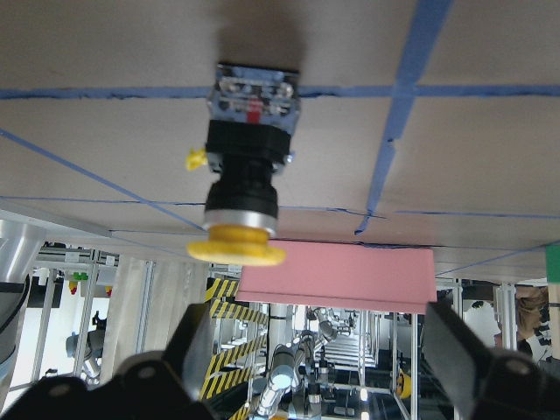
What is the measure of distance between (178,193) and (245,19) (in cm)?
27.8

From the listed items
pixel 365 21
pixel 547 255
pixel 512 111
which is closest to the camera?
pixel 365 21

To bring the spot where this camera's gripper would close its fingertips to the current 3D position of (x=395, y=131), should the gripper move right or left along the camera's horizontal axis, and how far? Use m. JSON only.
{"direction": "right", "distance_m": 0.046}

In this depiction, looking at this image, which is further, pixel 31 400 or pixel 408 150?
pixel 408 150

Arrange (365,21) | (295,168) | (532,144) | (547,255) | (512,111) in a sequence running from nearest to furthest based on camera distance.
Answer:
(365,21) → (512,111) → (532,144) → (295,168) → (547,255)

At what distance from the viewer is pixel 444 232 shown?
1.610 feet

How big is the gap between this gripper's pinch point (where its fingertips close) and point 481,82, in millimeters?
110

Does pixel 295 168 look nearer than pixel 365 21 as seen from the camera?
No

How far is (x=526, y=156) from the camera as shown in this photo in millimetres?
233

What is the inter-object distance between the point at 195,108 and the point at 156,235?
1.805 ft

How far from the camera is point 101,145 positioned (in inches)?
10.60

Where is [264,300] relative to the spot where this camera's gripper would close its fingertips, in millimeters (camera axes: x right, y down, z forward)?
(-46, 105, 480)

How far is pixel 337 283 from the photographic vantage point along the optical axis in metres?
0.639

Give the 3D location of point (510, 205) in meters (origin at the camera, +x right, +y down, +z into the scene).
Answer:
(0.189, -0.003, 0.345)

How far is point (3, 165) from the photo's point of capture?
0.334m

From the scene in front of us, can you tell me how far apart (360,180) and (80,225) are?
47.3 centimetres

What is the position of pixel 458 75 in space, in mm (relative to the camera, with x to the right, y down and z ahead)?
(66, -51, 157)

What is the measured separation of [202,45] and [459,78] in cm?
9.9

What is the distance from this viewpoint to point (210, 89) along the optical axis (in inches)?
7.22

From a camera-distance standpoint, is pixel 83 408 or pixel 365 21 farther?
pixel 365 21

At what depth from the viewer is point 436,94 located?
0.569ft

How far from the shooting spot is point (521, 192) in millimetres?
307

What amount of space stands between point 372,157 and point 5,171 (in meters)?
0.313

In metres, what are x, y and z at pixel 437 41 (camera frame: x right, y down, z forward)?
(0.050, -0.056, 0.137)

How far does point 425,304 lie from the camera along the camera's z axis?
24.24 inches

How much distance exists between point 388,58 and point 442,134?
0.260 feet

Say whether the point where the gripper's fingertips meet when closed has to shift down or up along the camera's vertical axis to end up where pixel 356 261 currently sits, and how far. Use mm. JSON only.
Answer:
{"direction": "down", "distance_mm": 44}
